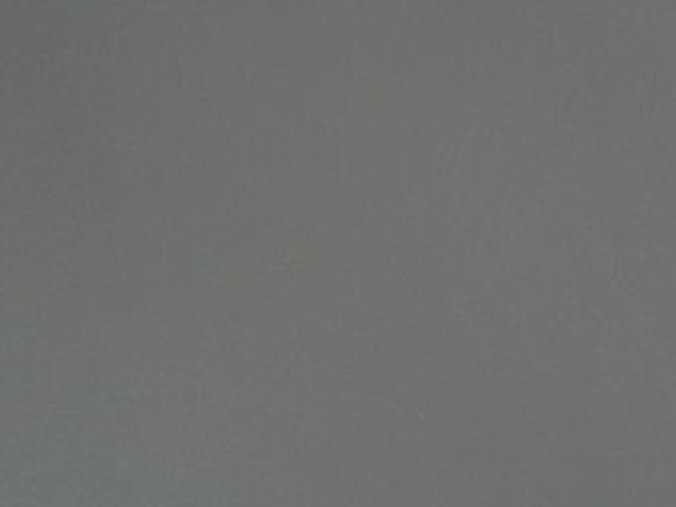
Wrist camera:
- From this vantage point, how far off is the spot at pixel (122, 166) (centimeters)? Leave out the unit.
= 33.0
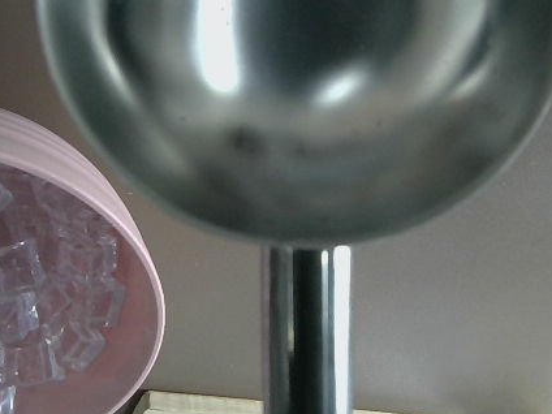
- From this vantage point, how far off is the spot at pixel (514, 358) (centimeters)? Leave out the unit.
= 54.9
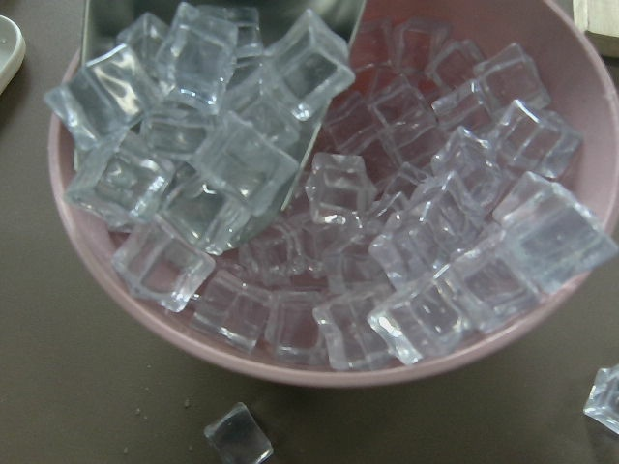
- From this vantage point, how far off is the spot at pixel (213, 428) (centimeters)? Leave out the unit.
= 20.4
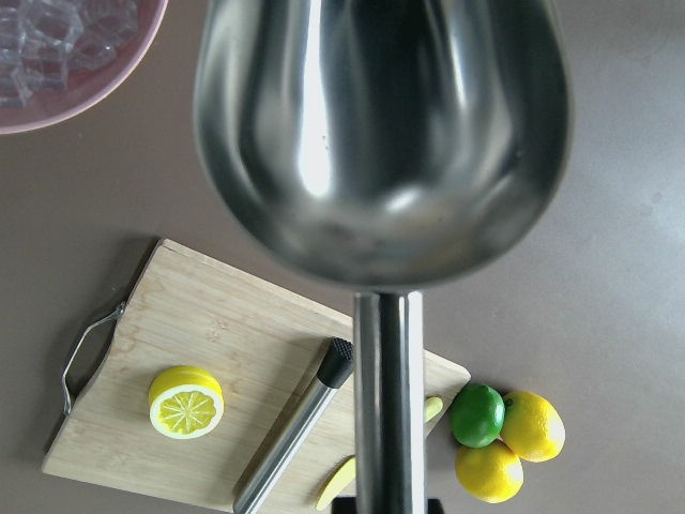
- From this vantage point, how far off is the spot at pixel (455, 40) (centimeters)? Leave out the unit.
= 14.6
